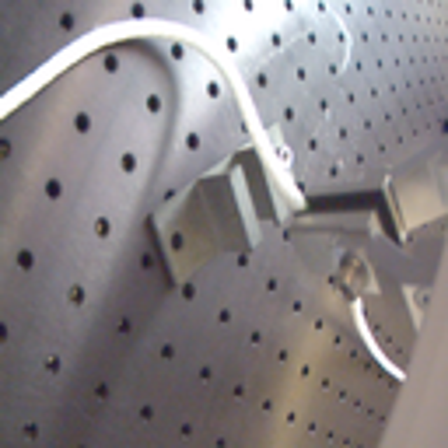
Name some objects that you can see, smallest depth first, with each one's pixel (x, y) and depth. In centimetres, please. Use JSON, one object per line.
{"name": "white cable", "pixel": [103, 36], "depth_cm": 14.3}
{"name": "gray metal bracket", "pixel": [222, 211], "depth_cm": 16.9}

